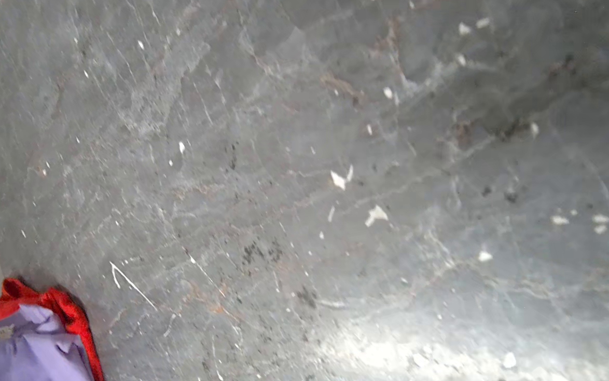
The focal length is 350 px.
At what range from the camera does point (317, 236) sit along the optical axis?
0.197m

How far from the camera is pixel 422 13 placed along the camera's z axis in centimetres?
16.0

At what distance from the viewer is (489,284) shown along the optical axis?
166 mm

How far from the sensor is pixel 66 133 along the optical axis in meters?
0.293

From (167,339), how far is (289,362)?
5.02 inches

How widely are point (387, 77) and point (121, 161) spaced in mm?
206

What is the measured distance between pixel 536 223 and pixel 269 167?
120 mm

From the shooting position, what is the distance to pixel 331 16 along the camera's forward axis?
0.575ft

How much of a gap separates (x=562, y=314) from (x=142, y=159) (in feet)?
0.823

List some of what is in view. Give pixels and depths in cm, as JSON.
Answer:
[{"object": "table", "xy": [345, 179], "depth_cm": 18.5}]

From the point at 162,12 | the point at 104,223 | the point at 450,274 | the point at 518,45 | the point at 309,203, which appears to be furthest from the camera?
the point at 104,223

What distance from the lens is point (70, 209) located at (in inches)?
12.48

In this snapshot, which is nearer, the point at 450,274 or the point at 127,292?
the point at 450,274

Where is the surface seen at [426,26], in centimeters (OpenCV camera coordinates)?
(4.5, -5.9, 16.0)

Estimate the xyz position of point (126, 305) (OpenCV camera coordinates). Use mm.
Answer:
(-173, 104, 303)

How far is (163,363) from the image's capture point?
0.293m

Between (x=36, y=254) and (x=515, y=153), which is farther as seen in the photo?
(x=36, y=254)

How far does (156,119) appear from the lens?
0.236m
